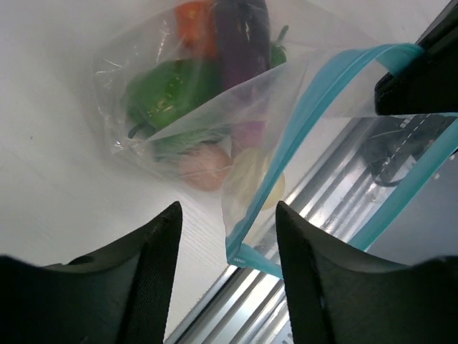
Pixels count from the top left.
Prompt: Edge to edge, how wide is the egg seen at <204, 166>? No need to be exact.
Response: I'd estimate 0.05 m.

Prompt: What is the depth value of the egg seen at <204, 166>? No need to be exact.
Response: Depth: 0.30 m.

